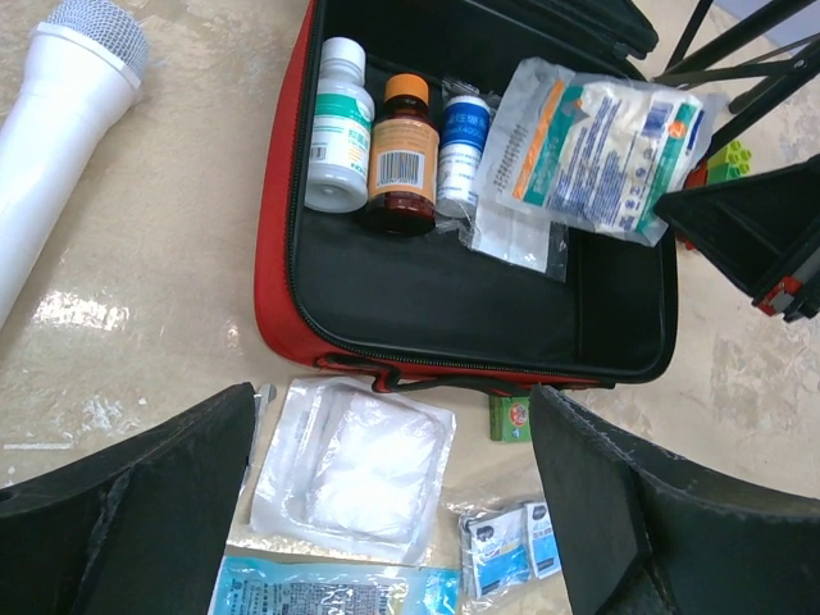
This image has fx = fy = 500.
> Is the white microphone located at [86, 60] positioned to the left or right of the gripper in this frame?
left
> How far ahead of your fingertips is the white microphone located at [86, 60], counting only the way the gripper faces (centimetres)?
16.3cm
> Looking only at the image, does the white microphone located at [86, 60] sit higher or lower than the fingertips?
higher
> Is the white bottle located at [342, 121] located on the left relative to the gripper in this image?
yes
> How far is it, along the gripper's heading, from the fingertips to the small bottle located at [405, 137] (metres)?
0.193m
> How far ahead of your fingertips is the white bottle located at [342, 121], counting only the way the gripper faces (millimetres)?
183mm
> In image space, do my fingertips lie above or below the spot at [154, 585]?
above
